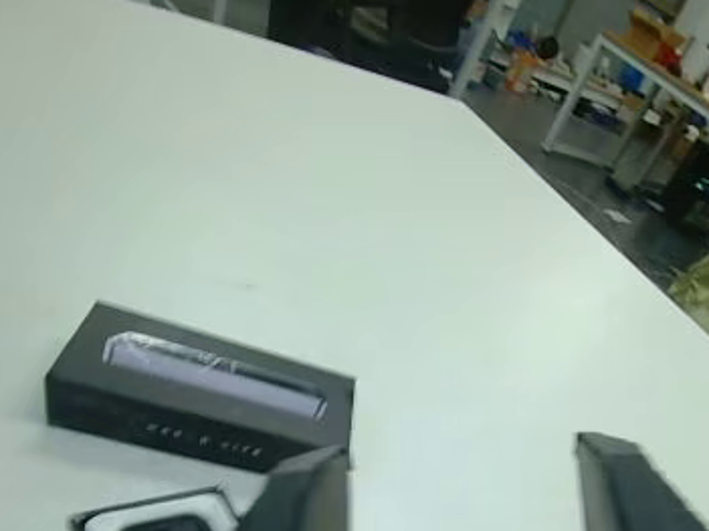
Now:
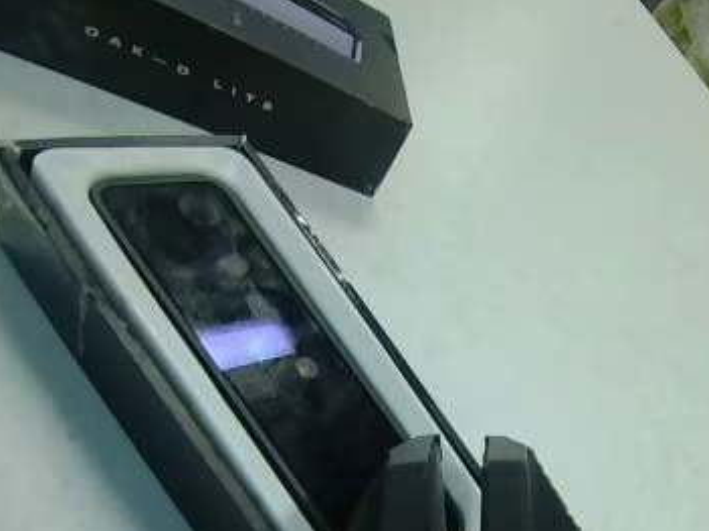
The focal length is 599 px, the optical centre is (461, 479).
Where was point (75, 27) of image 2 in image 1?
[142, 425]
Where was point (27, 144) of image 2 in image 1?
[84, 515]
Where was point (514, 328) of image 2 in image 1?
out of view
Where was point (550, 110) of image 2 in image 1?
[518, 392]
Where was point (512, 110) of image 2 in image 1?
[479, 401]
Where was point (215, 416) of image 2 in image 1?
out of view
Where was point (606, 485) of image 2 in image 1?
out of view
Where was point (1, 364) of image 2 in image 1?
out of view
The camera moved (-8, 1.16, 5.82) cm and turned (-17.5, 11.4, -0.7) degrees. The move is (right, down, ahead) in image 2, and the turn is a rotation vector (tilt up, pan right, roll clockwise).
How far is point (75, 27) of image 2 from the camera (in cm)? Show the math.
In image 1: (142, 425)
Lens distortion: too large to triangulate
Depth by eye ≈ 12.8 cm
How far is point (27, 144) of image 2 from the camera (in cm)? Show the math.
In image 1: (84, 515)
Lens distortion: small
Corrected for the turn = (84, 515) rotated by (17.5, -11.4, 0.7) degrees = (-126, 312)
Disparity in y = 312 - 144 = 168 px
Pixels from centre = 312 - 479 = -167 px
Depth = (focal length × move down - pixels from centre × move ahead) / disparity = (599 × 1.16 - (-167) × 5.82) / 168 = (694.84 - (-971.94)) / 168 = 1666.78 / 168 = 9.9 cm
